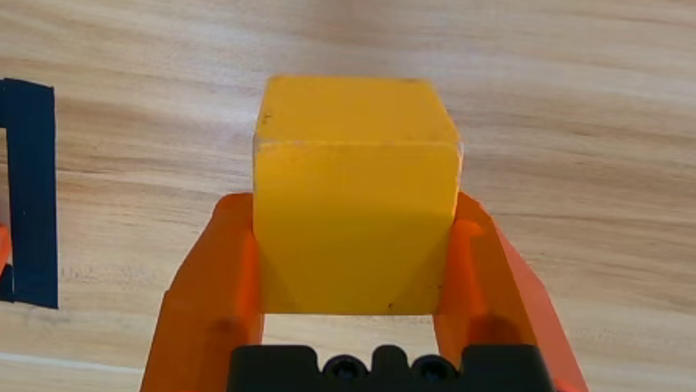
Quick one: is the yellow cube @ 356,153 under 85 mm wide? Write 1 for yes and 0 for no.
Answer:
1
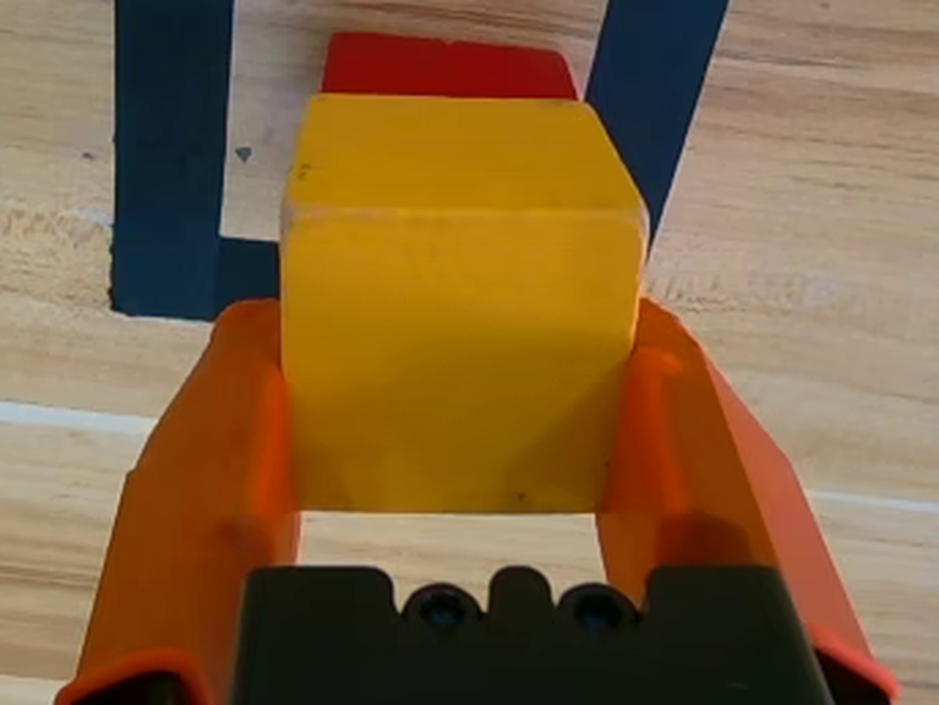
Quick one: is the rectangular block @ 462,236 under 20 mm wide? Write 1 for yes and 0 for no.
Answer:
0
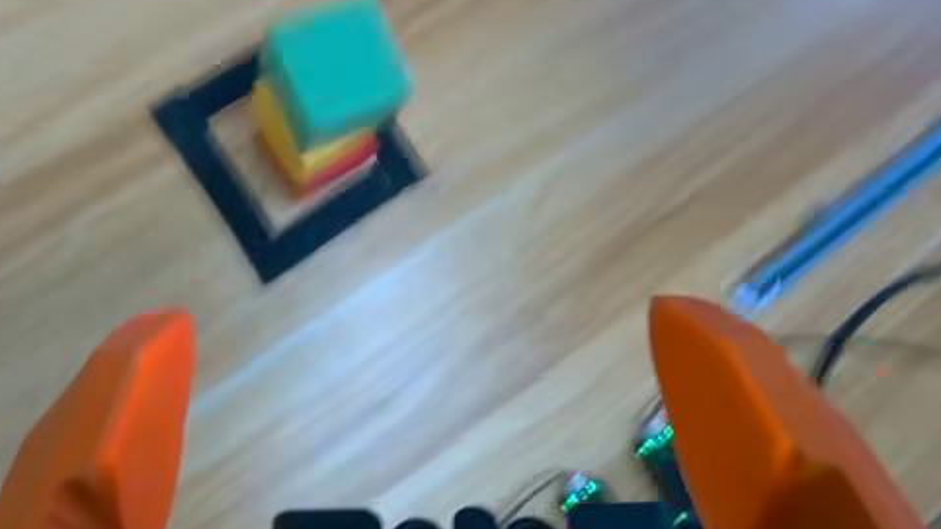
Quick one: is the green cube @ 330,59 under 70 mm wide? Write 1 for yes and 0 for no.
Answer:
1
